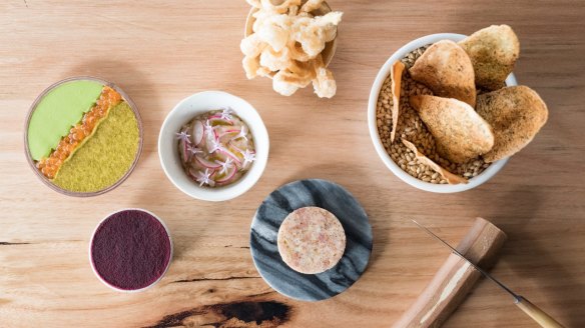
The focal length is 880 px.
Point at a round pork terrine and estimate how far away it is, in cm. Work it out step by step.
Pixel: (311, 240)
Edges: (277, 237), (345, 243)
Size in pixels = sqrt((345 - 277)^2 + (243 - 237)^2) = 68 px
True size: about 5.8 cm
Depth = focal length * true size / size in pixels = 880 * 5.8 / 68 = 75.1 cm
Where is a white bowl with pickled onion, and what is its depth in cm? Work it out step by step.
Pixel: (197, 110)
Edges: (158, 142), (268, 146)
Size in pixels = sqrt((268 - 158)^2 + (146 - 142)^2) = 110 px
True size: about 9.3 cm
Depth = focal length * true size / size in pixels = 880 * 9.3 / 110 = 74.4 cm
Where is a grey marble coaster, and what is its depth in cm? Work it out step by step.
Pixel: (270, 233)
Edges: (284, 294), (337, 184)
Size in pixels = sqrt((337 - 284)^2 + (294 - 184)^2) = 122 px
True size: about 10.6 cm
Depth = focal length * true size / size in pixels = 880 * 10.6 / 122 = 76.5 cm
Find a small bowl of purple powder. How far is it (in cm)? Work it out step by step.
Pixel: (130, 250)
Edges: (104, 283), (156, 216)
Size in pixels = sqrt((156 - 104)^2 + (283 - 216)^2) = 85 px
True size: about 7.3 cm
Depth = focal length * true size / size in pixels = 880 * 7.3 / 85 = 75.6 cm
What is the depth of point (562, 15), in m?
0.778
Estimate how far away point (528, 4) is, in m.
0.777
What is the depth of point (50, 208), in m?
0.781
